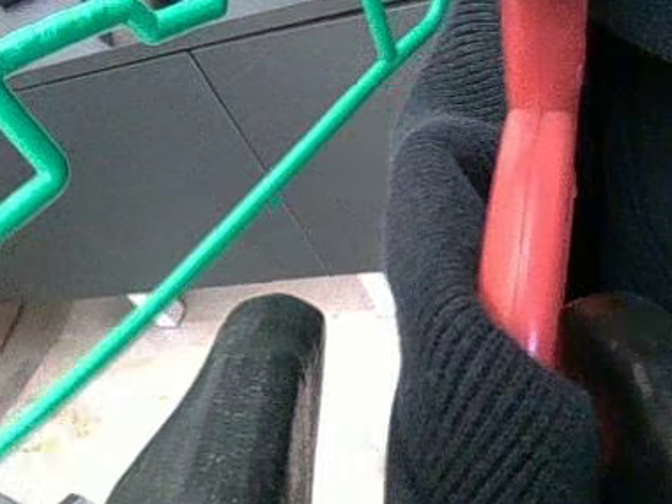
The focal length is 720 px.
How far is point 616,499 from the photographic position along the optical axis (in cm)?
6.9

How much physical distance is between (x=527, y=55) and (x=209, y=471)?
0.167 feet

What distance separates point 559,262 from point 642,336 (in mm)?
16

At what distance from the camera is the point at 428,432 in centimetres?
6.2

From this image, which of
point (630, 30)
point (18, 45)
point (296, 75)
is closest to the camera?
point (630, 30)

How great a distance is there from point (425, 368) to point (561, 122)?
0.03 meters

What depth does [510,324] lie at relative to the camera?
0.07 metres

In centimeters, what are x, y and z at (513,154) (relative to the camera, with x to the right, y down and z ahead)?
(1.9, -1.0, 7.5)

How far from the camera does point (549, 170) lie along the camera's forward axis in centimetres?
7.3

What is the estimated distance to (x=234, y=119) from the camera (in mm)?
594

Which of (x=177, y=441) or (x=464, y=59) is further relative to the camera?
(x=464, y=59)

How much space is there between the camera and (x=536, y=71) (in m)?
0.07

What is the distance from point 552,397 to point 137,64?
0.56 m

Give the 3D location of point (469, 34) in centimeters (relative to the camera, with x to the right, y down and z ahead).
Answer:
(1.9, -3.1, 10.2)

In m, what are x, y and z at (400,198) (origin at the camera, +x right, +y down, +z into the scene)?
(0.008, -0.006, 0.087)

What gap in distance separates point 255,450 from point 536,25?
0.05 m

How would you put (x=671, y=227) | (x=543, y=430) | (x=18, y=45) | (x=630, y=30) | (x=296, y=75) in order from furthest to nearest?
(x=296, y=75)
(x=18, y=45)
(x=671, y=227)
(x=630, y=30)
(x=543, y=430)

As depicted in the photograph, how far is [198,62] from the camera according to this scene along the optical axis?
552 millimetres

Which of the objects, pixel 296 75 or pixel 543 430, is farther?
pixel 296 75

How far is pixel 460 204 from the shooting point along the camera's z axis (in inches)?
3.14

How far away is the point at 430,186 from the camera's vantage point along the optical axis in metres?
0.08

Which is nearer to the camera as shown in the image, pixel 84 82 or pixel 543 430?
pixel 543 430
